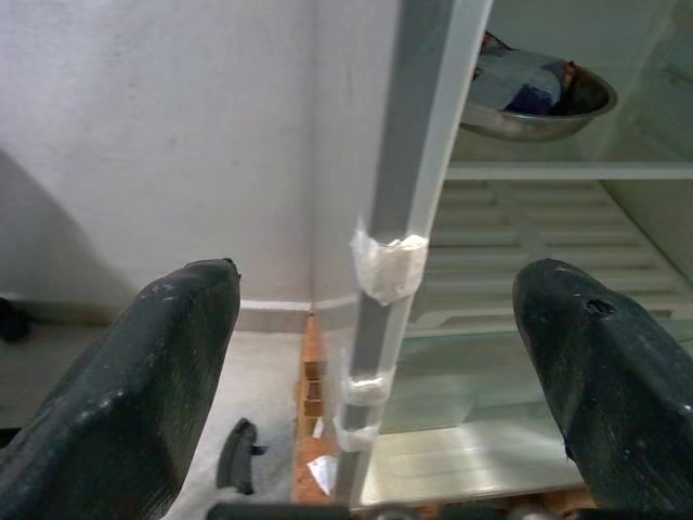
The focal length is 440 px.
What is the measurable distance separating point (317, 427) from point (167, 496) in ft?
2.07

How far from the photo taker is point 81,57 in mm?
573

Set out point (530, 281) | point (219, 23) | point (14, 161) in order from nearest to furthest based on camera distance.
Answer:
point (530, 281) < point (219, 23) < point (14, 161)

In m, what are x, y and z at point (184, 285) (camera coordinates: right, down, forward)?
(-0.029, 0.004, 0.076)

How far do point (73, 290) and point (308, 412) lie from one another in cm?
53.7

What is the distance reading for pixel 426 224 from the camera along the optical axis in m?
0.21

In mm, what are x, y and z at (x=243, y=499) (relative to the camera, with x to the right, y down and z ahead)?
(-178, 402, 731)

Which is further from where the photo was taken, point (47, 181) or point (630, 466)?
point (47, 181)

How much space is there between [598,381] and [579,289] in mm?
16

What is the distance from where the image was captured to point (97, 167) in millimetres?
685

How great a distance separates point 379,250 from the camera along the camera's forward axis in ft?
0.69

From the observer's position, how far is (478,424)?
0.58m

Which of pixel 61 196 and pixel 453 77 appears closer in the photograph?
pixel 453 77

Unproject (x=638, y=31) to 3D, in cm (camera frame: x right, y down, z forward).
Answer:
(32.9, -25.9, 49.4)

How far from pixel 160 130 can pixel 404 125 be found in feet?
1.90

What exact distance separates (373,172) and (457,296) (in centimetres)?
26.5

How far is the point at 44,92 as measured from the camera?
60.2cm

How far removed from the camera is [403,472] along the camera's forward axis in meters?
0.54

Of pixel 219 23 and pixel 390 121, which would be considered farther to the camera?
pixel 219 23

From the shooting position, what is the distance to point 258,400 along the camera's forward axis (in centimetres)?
85.4

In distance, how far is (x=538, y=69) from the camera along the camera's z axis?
0.36 m

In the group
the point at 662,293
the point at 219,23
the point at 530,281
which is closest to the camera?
the point at 530,281

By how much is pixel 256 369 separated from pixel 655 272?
707mm
